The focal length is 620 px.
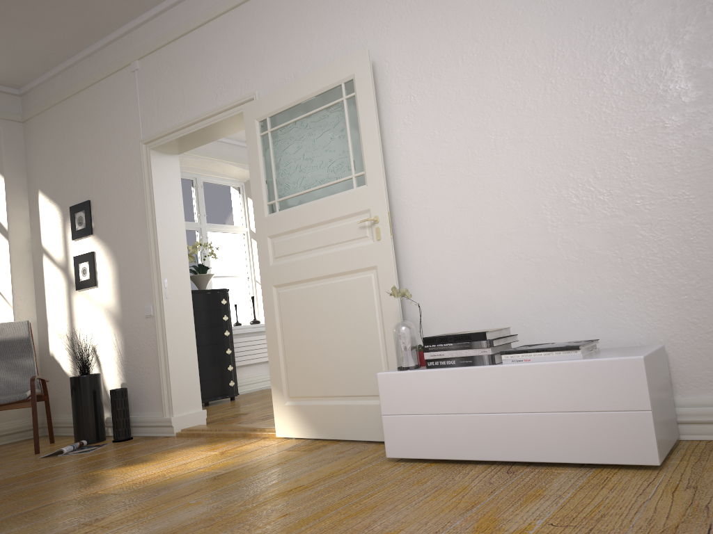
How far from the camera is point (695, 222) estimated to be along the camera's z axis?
2.65m

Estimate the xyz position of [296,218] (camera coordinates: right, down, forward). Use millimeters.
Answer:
(-519, -300, 3767)

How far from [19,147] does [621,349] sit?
5577 mm

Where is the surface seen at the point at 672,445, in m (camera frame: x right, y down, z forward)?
(1.18, 0.72, 2.49)

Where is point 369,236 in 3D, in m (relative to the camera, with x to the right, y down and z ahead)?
(-0.07, -0.18, 3.41)

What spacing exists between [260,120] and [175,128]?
3.01 feet

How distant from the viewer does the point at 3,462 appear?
428cm

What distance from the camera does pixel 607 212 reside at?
285 centimetres

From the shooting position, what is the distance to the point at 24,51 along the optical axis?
5.07 m

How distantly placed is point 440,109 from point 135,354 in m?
3.09

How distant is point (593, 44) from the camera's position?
9.49 feet

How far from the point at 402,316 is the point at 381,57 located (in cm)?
150

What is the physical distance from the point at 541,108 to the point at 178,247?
3.04m

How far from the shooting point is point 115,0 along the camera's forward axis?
14.7ft

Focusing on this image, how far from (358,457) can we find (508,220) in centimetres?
141

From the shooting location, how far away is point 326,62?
3.78m

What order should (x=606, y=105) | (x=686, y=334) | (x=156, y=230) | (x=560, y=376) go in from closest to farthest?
(x=560, y=376) < (x=686, y=334) < (x=606, y=105) < (x=156, y=230)

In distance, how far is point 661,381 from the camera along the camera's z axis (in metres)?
2.48

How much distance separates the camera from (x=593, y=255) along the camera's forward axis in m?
2.89

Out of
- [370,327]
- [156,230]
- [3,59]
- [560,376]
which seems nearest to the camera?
[560,376]

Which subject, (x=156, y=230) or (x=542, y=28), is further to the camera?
(x=156, y=230)

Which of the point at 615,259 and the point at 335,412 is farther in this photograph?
the point at 335,412

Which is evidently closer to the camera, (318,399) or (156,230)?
(318,399)
